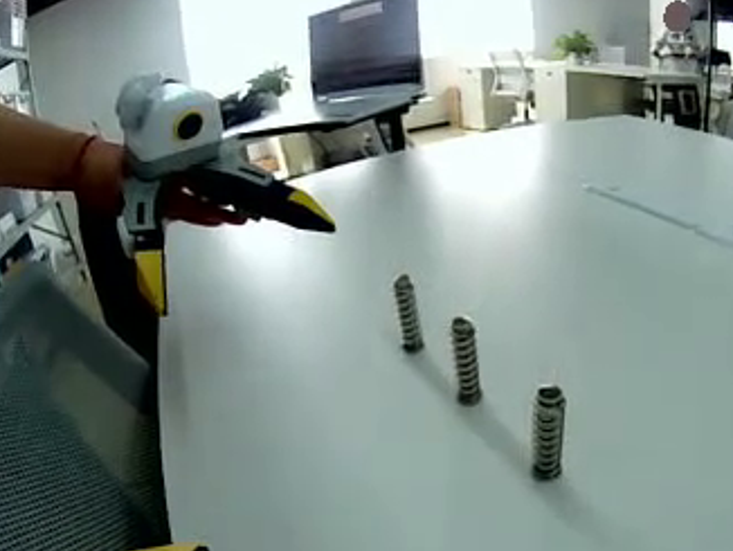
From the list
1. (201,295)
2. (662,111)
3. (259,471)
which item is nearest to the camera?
(259,471)

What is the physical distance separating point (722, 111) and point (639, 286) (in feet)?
14.18

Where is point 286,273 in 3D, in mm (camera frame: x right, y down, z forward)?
(-87, -3, 512)

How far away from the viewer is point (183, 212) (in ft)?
1.35

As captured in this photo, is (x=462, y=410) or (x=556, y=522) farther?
(x=462, y=410)

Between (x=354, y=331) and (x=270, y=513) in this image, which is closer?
(x=270, y=513)

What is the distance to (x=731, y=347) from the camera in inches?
10.63

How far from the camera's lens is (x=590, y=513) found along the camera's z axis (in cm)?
19.3

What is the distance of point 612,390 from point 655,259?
20.7 centimetres

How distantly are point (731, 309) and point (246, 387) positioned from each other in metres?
0.40

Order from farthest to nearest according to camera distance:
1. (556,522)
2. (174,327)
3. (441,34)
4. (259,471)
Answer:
(441,34) > (174,327) > (259,471) > (556,522)

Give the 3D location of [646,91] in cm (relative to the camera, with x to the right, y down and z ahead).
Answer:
(241.3, -177.5, 356.3)

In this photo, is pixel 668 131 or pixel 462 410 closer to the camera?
pixel 462 410

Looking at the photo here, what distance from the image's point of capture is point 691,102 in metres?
3.34

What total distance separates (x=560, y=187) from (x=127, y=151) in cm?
53.8

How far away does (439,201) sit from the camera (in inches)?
25.02

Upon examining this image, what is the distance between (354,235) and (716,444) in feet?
1.47

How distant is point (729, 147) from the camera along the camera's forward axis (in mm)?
784

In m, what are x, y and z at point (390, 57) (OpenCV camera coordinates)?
(0.033, -0.490, 0.993)

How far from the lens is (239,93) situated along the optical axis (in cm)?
298.6

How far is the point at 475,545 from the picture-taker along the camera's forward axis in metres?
0.20

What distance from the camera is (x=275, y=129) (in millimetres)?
954

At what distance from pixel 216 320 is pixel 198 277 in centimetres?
12.9
